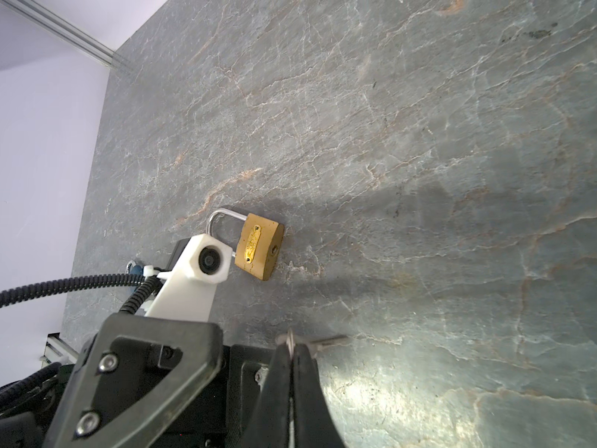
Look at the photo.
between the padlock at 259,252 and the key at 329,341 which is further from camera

padlock

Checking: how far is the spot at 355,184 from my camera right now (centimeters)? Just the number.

22.7

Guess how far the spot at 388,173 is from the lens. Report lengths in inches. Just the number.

8.3

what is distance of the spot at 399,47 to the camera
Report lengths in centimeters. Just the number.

22.2

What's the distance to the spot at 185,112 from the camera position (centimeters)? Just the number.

40.8

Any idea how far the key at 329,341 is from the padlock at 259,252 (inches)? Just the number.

4.0

